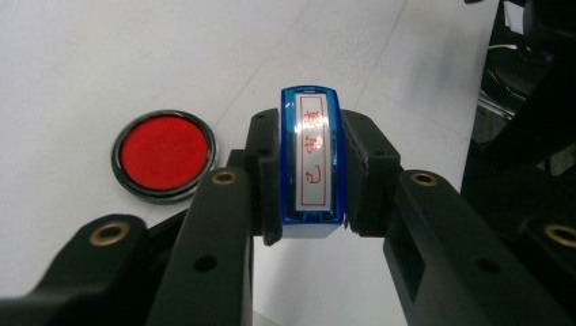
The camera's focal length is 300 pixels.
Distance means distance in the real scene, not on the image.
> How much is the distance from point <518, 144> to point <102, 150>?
0.444 m
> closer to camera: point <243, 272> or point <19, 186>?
point <243, 272>
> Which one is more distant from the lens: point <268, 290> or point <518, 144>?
point <518, 144>
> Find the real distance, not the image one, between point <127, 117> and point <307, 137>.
0.187 m
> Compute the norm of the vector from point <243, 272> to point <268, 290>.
0.145 m
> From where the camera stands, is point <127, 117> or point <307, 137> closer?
point <307, 137>
